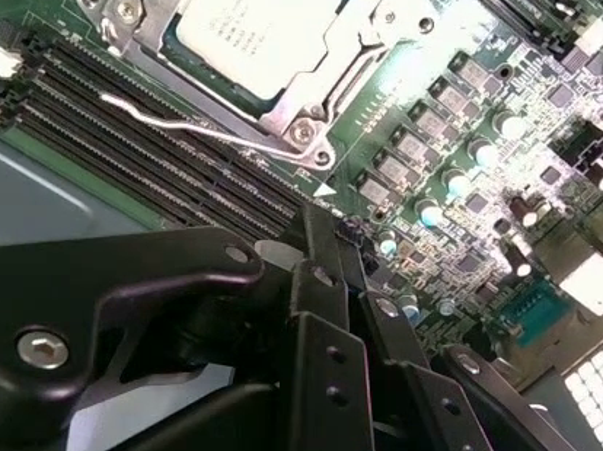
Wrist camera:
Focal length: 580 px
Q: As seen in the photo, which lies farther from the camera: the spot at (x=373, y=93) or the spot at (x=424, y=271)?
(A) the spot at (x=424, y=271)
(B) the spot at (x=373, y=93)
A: A
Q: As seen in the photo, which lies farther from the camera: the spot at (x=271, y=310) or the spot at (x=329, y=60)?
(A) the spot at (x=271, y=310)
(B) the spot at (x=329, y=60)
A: B
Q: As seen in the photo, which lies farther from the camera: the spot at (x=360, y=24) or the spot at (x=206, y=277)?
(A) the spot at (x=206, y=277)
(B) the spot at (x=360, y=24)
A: B
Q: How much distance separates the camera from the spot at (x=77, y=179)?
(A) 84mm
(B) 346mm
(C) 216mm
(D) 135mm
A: C
